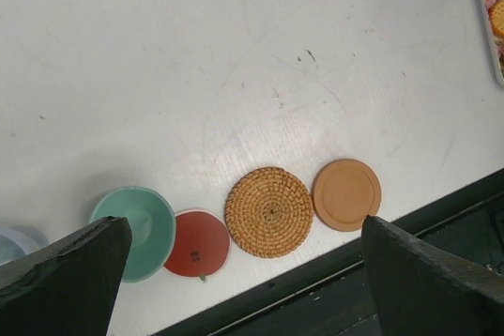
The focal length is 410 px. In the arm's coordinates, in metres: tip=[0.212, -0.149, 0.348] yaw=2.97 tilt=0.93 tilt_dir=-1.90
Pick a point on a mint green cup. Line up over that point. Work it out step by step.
Mint green cup: at (137, 204)
Spot straight below the gripper: (190, 202)
Gap right in the image ≈ -0.060 m
Gap up in the image ≈ -0.001 m
Image right, in the arm's axes = (cos(yaw), sin(yaw)) = (cos(2.97), sin(2.97)) = (-0.985, 0.171)
Image up, in the arm's axes = (-sin(yaw), cos(yaw)) = (-0.171, -0.985)
Move = gap right * image right + gap up * image up = -0.060 * (-0.985, 0.171) + (-0.001) * (-0.171, -0.985) = (0.059, -0.009) m
New position = tip + move = (0.212, -0.149) + (0.059, -0.009) = (0.271, -0.158) m
Distance to move = sqrt(0.059^2 + (-0.009)^2) = 0.060 m
Lined up to begin with (within 0.02 m)? 0.060 >= 0.02, so no
